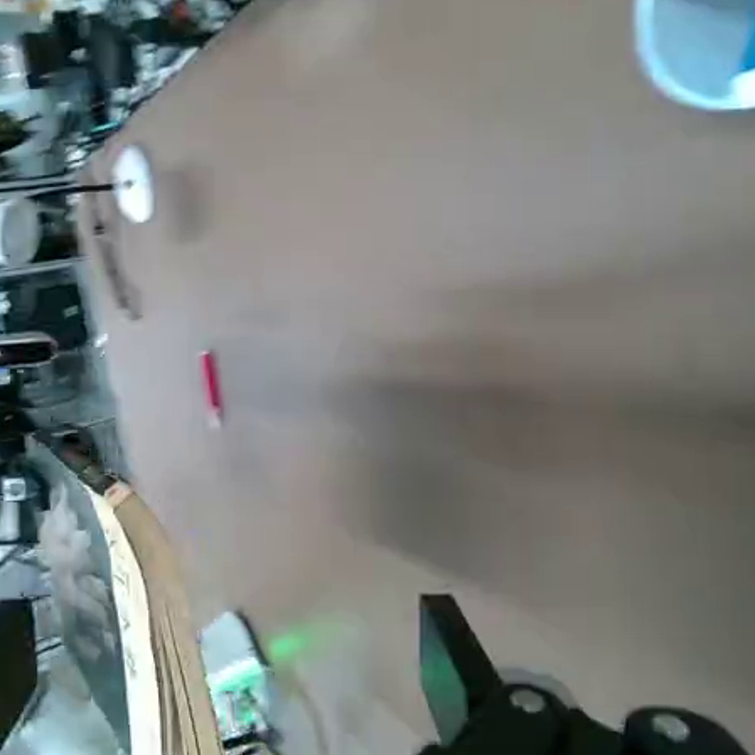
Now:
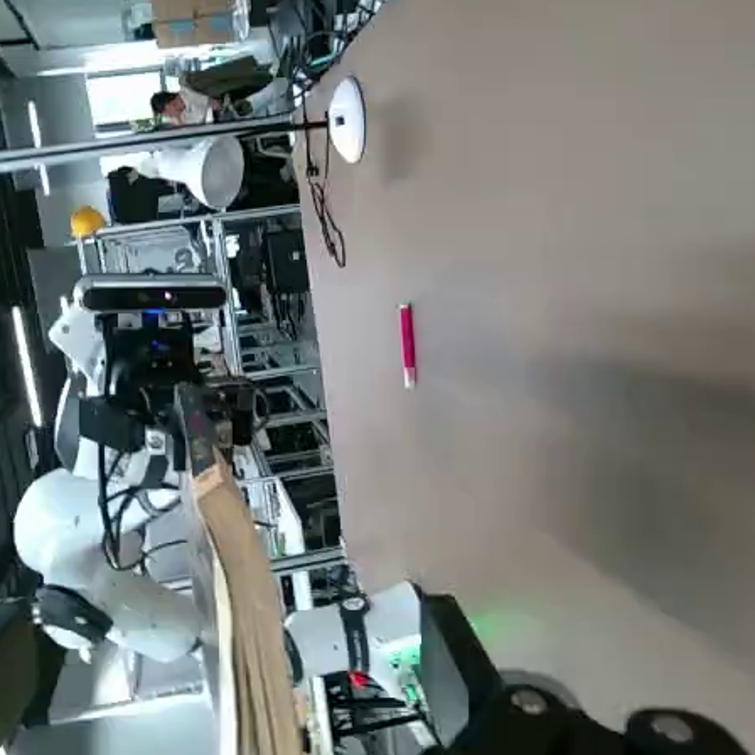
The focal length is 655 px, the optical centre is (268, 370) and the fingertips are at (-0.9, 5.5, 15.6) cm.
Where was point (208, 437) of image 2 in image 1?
[92, 467]
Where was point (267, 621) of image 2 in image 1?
[188, 610]
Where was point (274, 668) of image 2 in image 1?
[192, 668]
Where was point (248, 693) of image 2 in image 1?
[171, 691]
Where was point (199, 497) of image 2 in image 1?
[114, 508]
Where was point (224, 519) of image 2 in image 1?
[137, 524]
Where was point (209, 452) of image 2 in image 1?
[101, 477]
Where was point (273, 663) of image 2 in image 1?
[191, 661]
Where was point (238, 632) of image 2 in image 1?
[157, 629]
